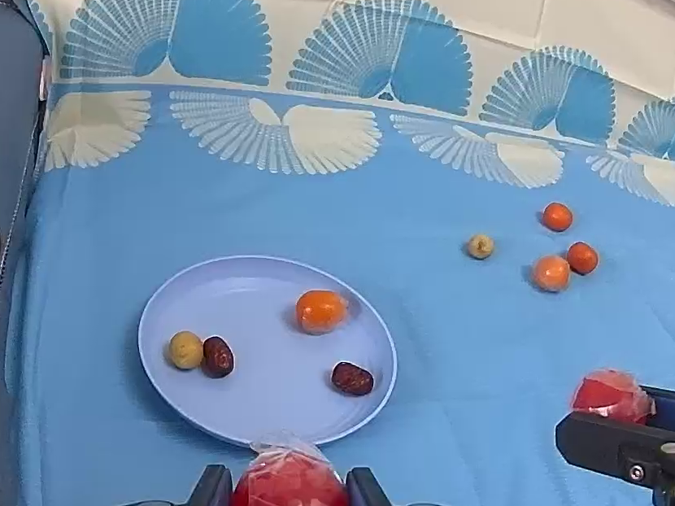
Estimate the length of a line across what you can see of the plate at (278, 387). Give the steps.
Physical size ~ 19.9 cm
Opposite edges: (139, 351), (394, 351)
Apparent size = 394 - 139 = 255 px
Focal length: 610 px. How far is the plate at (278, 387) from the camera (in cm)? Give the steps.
Depth = focal length * physical size / apparent size = 610 * 19.9 / 255 = 47.6 cm
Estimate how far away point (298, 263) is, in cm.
52.9
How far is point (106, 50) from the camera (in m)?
0.649
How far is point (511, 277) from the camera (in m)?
0.611
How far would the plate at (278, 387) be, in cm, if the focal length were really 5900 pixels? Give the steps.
Depth = focal length * physical size / apparent size = 5900 * 19.9 / 255 = 460.4 cm
